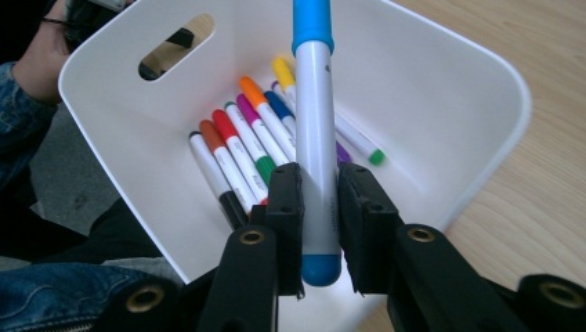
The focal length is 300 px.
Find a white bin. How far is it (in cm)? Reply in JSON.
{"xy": [484, 83], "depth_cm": 16.1}
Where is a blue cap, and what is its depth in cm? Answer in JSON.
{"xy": [313, 25], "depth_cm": 13.2}
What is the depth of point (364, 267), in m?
0.08
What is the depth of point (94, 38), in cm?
21.5
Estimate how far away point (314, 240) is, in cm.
9.6
